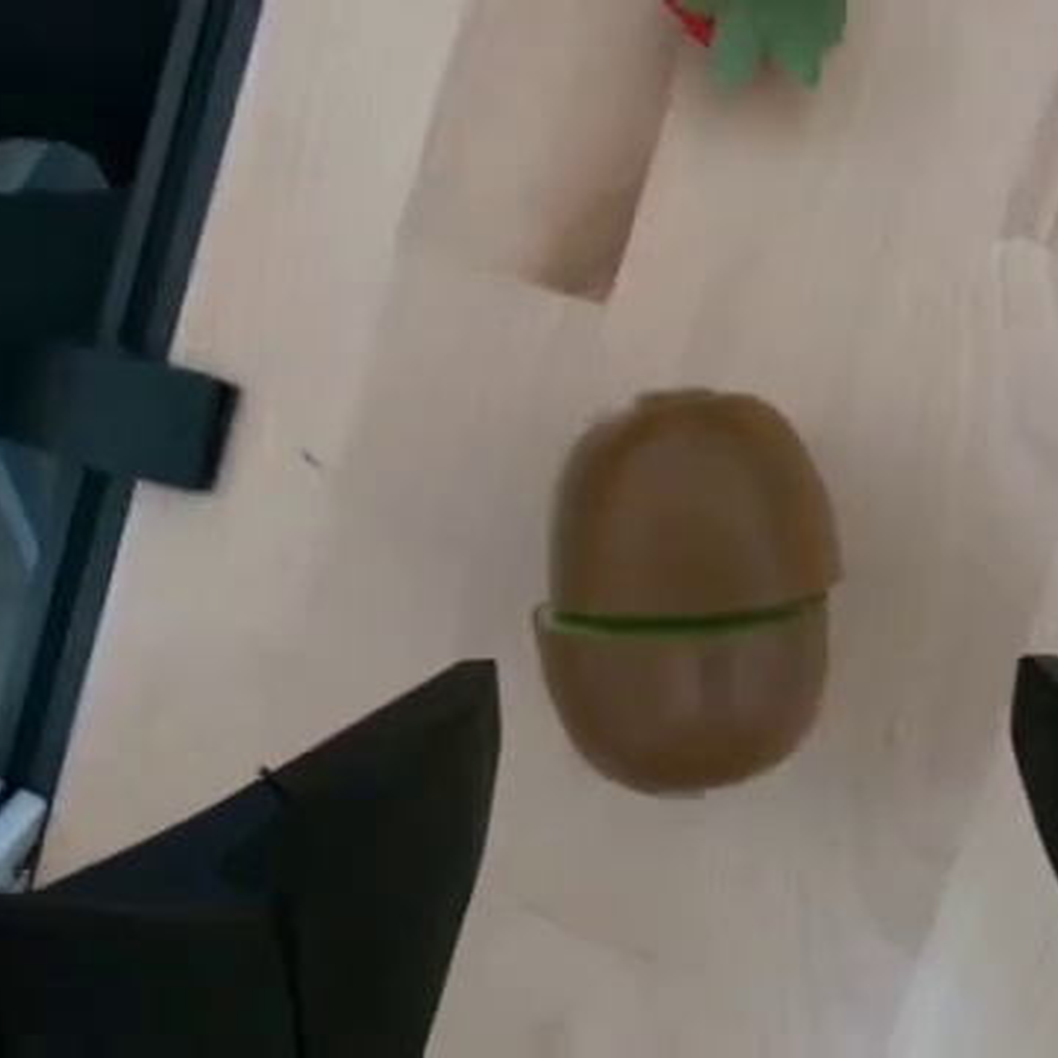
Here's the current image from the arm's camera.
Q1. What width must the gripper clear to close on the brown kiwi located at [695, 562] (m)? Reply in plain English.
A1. A grasp on the brown kiwi located at [695, 562] requires a jaw opening of about 0.043 m.

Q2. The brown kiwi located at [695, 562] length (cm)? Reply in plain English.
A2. The object referred to as the brown kiwi located at [695, 562] is roughly 6.2 cm long.

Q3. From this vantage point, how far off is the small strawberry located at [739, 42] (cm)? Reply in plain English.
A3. From the viewpoint of this photo, the small strawberry located at [739, 42] is 15.9 cm away.

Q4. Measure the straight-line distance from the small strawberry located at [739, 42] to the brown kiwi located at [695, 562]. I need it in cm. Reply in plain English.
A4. A straight line from the small strawberry located at [739, 42] to the brown kiwi located at [695, 562] would be 8.9 cm long.

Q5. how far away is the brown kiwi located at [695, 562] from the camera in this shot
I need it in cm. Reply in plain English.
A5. In camera coordinates, the brown kiwi located at [695, 562] has a depth of 14.0 cm.

